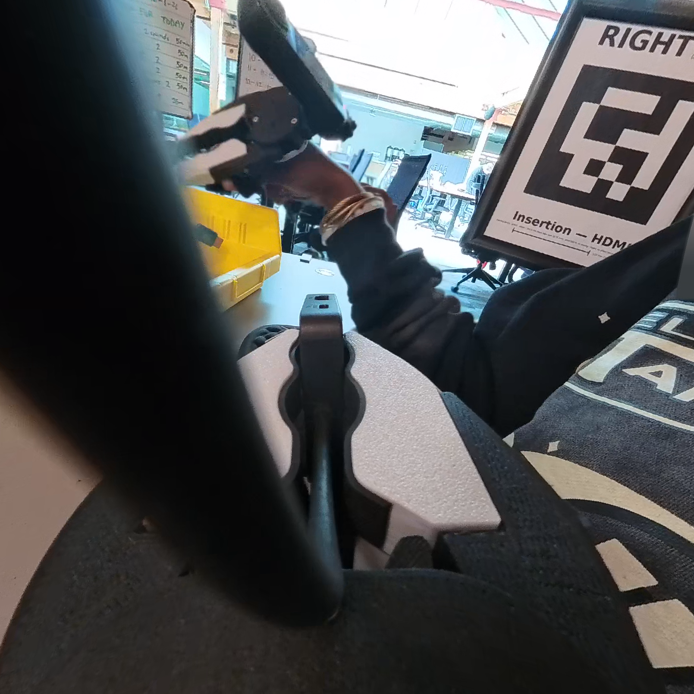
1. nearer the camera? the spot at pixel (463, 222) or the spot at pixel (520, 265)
the spot at pixel (520, 265)
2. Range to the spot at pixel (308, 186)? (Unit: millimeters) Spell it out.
three hundred sixty-six millimetres
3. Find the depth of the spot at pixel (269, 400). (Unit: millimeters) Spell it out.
ninety millimetres
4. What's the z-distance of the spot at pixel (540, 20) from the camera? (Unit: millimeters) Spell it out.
four thousand five hundred eight millimetres
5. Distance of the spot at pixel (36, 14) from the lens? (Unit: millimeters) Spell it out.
twenty-six millimetres
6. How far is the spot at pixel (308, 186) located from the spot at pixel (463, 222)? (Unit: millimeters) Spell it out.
four thousand nine hundred sixty-six millimetres
